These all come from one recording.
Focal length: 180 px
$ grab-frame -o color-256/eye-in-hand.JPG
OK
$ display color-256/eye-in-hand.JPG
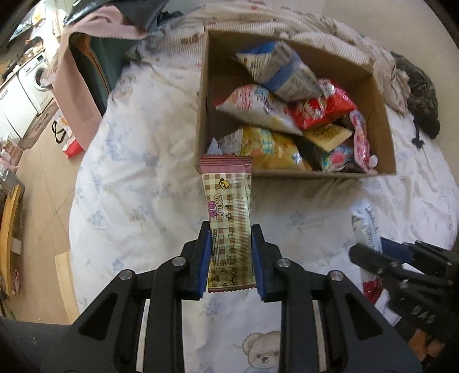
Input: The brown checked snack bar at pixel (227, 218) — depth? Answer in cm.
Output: 12.0
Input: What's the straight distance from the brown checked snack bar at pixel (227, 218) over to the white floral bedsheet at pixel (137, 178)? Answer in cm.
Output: 17.3
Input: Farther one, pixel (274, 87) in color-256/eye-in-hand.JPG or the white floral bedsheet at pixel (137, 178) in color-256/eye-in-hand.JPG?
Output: white floral bedsheet at pixel (137, 178) in color-256/eye-in-hand.JPG
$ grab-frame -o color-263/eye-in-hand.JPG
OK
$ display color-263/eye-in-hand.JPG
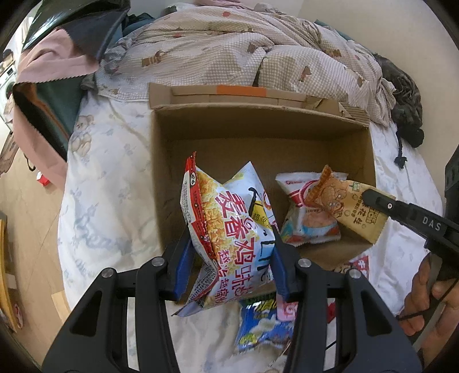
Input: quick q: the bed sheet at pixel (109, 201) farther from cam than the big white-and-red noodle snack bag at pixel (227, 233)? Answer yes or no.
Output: Yes
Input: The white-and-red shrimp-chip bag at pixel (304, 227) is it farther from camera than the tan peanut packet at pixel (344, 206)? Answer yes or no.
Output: Yes
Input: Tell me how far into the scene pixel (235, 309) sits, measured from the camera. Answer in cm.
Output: 20.3
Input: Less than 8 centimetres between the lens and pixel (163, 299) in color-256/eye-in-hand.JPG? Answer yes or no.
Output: Yes
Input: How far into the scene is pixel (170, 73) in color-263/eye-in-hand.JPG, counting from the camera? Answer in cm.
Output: 39.2
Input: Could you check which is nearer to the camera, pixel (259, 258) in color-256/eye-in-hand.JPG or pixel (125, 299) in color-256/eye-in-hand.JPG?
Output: pixel (125, 299) in color-256/eye-in-hand.JPG
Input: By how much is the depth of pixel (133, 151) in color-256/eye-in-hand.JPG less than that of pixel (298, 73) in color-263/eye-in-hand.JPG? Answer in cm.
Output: 8.8
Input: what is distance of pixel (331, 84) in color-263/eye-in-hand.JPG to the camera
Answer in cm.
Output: 32.2
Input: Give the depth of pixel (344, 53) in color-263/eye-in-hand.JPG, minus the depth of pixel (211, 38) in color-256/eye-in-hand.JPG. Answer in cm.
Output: 20.7
